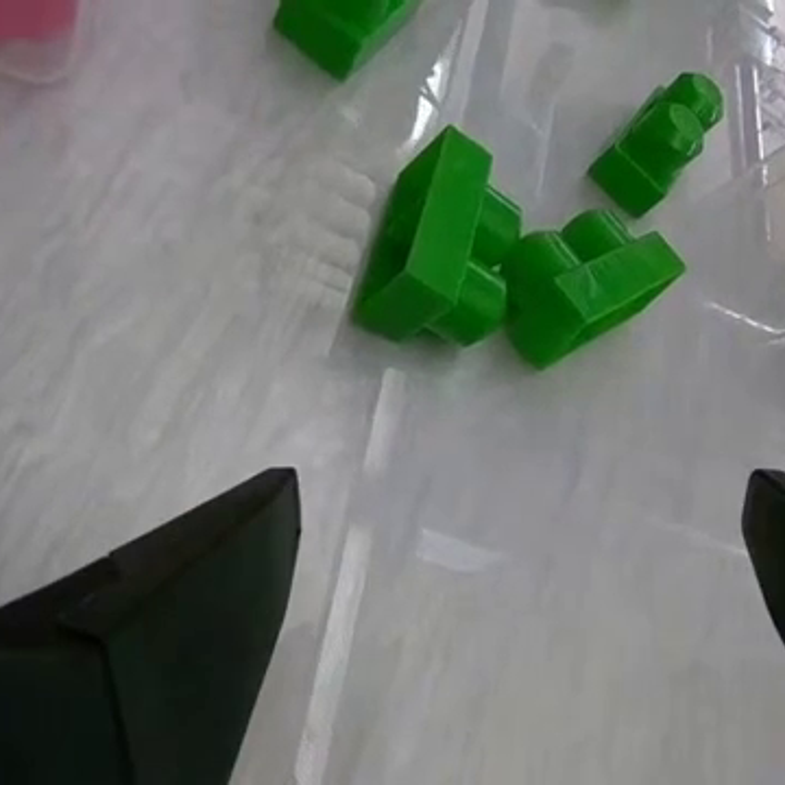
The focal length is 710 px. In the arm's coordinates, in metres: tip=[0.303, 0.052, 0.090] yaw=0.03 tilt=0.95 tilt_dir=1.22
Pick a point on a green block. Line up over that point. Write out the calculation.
Green block: at (450, 221)
Going straight down, the gripper lands at: (330, 617)
Error right in the picture ≈ 0.015 m
Error up in the picture ≈ 0.110 m
Picture right, in the arm's axes = (cos(yaw), sin(yaw)) = (cos(0.03), sin(0.03)) = (1.000, 0.030)
Picture up, in the arm's axes = (-sin(yaw), cos(yaw)) = (-0.030, 1.000)
Move = error right × picture right + error up × picture up = 0.015 × (1.000, 0.030) + 0.110 × (-0.030, 1.000) = (0.012, 0.110) m
Target = tip + move = (0.303, 0.052) + (0.012, 0.110) = (0.315, 0.162) m
Distance to move = √(0.012² + 0.110²) = 0.111 m
Lined up already (within 0.02 m)? 0.111 ≥ 0.02, so no
